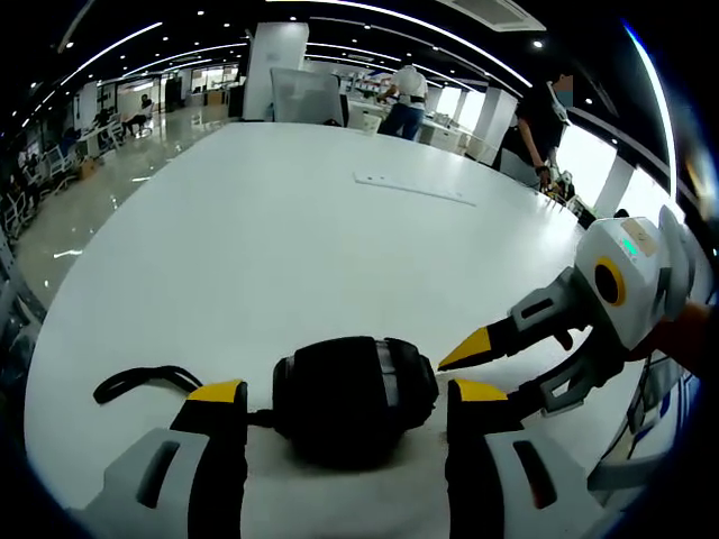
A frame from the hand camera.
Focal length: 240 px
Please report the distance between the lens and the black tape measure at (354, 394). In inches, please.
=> Approx. 3 inches
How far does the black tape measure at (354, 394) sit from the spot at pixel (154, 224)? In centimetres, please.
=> Approx. 38 centimetres
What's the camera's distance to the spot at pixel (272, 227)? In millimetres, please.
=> Approx. 298 millimetres
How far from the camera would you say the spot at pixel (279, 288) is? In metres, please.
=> Approx. 0.23 metres
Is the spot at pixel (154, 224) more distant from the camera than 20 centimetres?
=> Yes
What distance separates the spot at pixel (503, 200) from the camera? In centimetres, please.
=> Approx. 67 centimetres
